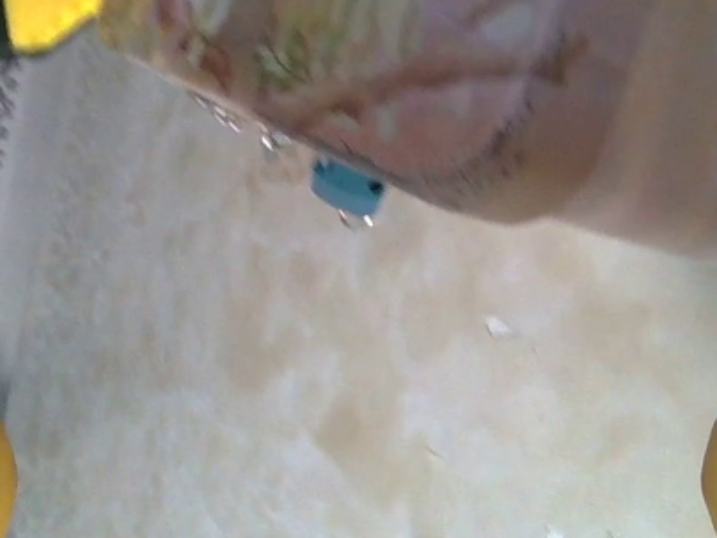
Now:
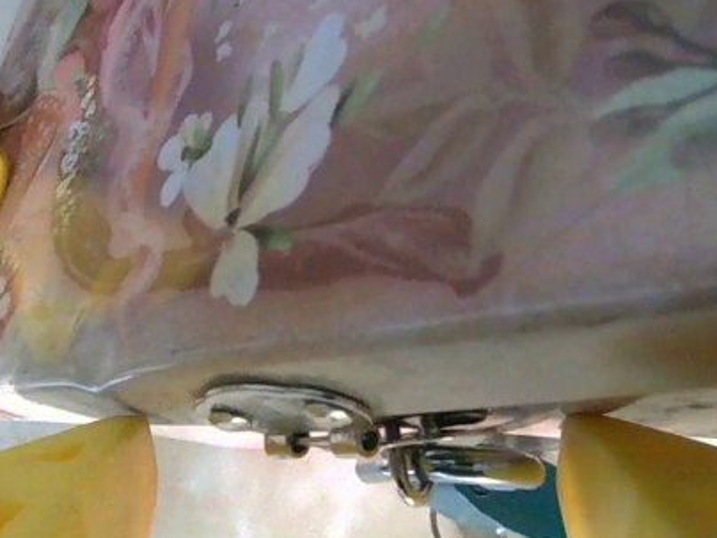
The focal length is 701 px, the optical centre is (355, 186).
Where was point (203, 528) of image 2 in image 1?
[283, 352]
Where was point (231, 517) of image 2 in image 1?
[296, 330]
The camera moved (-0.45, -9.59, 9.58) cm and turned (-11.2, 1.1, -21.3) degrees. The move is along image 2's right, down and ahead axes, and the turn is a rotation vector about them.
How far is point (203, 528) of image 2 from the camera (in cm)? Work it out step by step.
In image 1: (283, 352)
Lens distortion: small
Corrected for the turn = (283, 352) rotated by (11.2, -1.1, 21.3) degrees = (242, 176)
Disparity in y = 176 - 528 = -352 px
Pixels from centre = 176 - 186 = -10 px
Depth = (focal length * move down - pixels from centre * move ahead) / disparity = (701 * (-9.59) - (-10) * 9.58) / (-352) = (-6722.59 - (-95.8)) / (-352) = -6626.79 / (-352) = 18.8 cm
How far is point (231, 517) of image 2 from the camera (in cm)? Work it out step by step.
In image 1: (296, 330)
Lens distortion: small
Corrected for the turn = (296, 330) rotated by (11.2, -1.1, 21.3) degrees = (261, 161)
Disparity in y = 161 - 517 = -356 px
Pixels from centre = 161 - 186 = -25 px
Depth = (focal length * move down - pixels from centre * move ahead) / disparity = (701 * (-9.59) - (-25) * 9.58) / (-356) = (-6722.59 - (-239.5)) / (-356) = -6483.09 / (-356) = 18.2 cm
